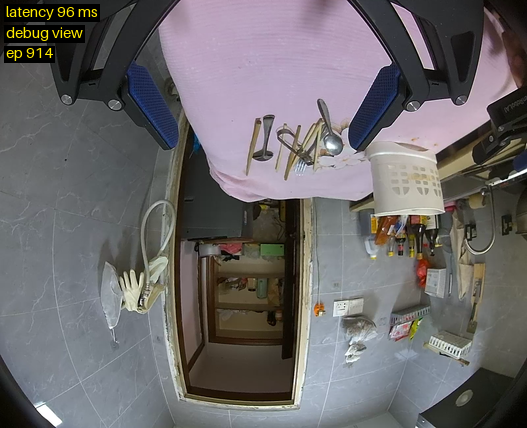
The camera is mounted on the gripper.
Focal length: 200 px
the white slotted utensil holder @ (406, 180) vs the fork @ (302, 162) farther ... The fork.
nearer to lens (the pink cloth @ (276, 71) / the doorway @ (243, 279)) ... The pink cloth.
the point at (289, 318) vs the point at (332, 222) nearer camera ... The point at (332, 222).
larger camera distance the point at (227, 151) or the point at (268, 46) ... The point at (227, 151).
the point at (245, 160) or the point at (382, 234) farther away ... The point at (382, 234).
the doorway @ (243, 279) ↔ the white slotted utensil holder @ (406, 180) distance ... 83.1 inches.
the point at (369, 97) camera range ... 3.0 inches.
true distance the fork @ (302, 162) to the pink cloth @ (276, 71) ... 10.3 inches.
